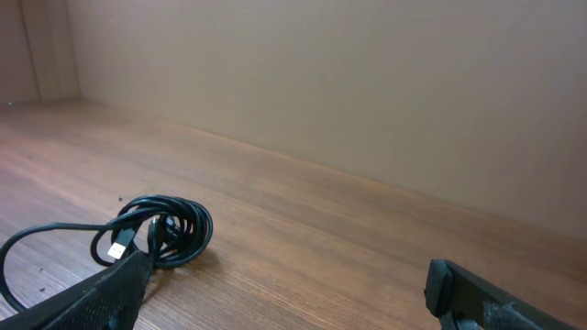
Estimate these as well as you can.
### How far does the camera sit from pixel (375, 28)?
0.538 m

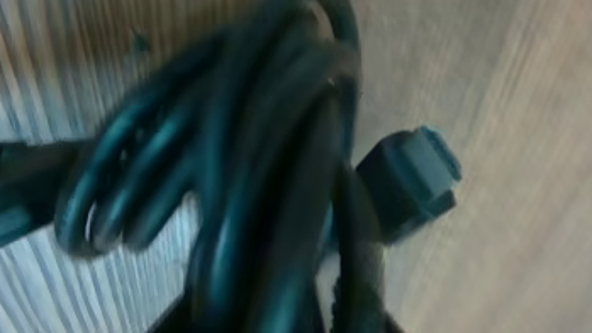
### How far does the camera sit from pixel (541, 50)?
0.165 m

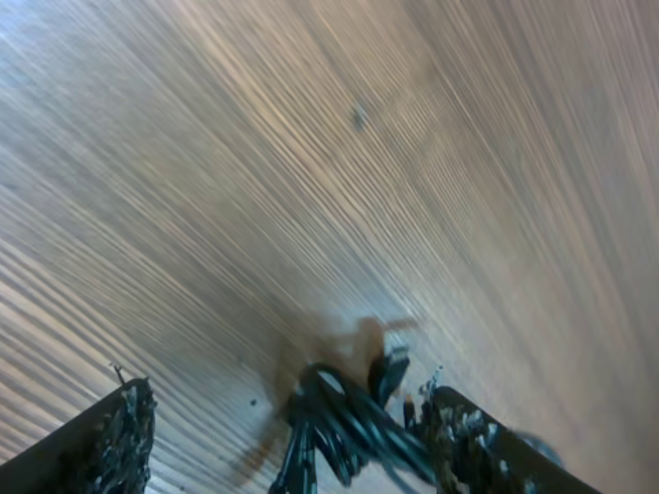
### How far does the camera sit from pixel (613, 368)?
0.424 m

